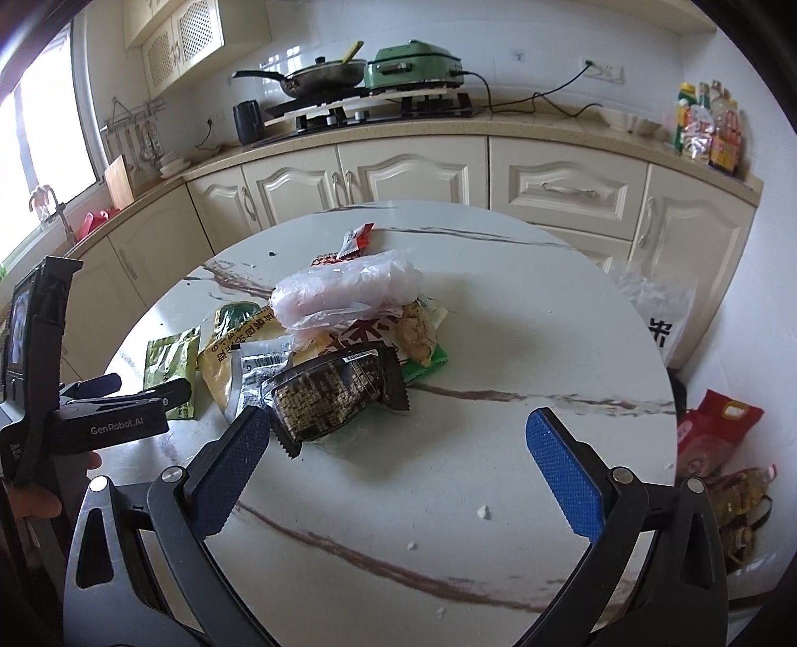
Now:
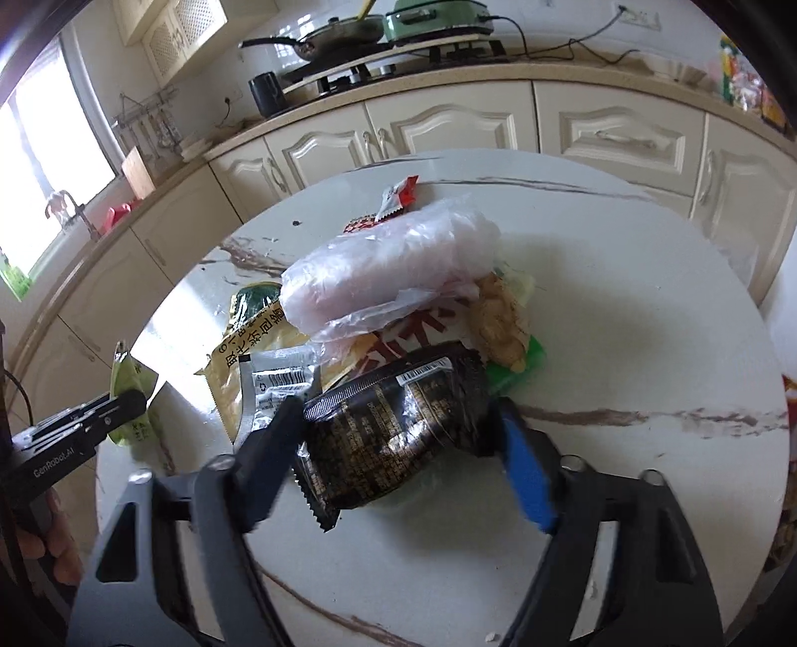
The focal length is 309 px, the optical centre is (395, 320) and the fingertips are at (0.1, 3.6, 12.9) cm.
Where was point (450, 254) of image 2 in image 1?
[386, 286]
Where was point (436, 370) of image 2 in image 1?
[368, 355]
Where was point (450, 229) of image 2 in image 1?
[388, 271]
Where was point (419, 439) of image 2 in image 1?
[358, 394]
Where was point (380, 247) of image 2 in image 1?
[344, 276]
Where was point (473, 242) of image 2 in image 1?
[402, 281]
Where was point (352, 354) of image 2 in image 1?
[315, 349]
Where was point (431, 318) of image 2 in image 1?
[372, 329]
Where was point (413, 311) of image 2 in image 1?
[359, 319]
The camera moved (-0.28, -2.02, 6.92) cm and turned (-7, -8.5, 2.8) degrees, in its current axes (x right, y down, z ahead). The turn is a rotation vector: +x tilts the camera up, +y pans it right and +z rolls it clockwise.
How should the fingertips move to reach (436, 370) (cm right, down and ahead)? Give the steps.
Match in image 1: (368, 355)
Lens distortion: small
Without the rotation = (368, 355) rotated by (7, 8.5, -2.8) degrees = (415, 317)
Parallax in y = 317 - 370 = -53 px
Pixels from centre = 317 - 320 = -3 px
Depth = (focal length × move down - pixels from centre × move ahead) / parallax = (309 × (-2.02) - (-3) × 6.92) / (-53) = (-624.18 - (-20.76)) / (-53) = -603.42 / (-53) = 11.4 cm
Right of the camera = (x - centre x) × depth / focal length = (436 - 395) × 11.4 / 309 = 1.5 cm
Down from the camera = (y - centre y) × depth / focal length = (370 - 320) × 11.4 / 309 = 1.8 cm
From the fingertips = (right, down, depth) - fingertips = (1.5, 1.8, 11.4) - (0.1, 3.6, 12.9) = (1.4, -1.8, -1.5) cm
Between the fingers? no
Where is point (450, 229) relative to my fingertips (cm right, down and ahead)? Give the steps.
Match in image 1: (388, 271)
Lens distortion: too large to triangulate
Depth ≈ 11.9 cm
Right of the camera = (x - centre x) × depth / focal length = (450 - 395) × 11.9 / 309 = 2.1 cm
Down from the camera = (y - centre y) × depth / focal length = (229 - 320) × 11.9 / 309 = -3.5 cm
From the fingertips = (right, down, depth) - fingertips = (2.1, -3.5, 11.9) - (0.1, 3.6, 12.9) = (2.0, -7.1, -1.0) cm
Between the fingers? no
